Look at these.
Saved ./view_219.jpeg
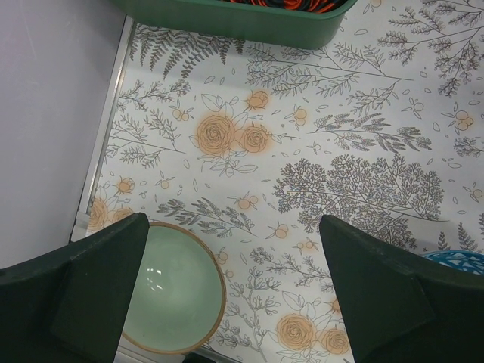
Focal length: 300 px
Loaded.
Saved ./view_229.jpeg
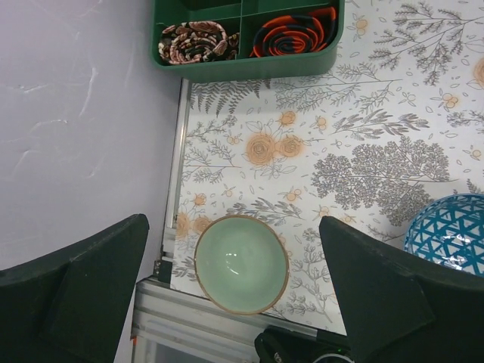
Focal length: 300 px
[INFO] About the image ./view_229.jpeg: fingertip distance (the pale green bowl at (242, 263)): 25.7 centimeters
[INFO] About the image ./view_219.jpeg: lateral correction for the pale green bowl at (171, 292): left
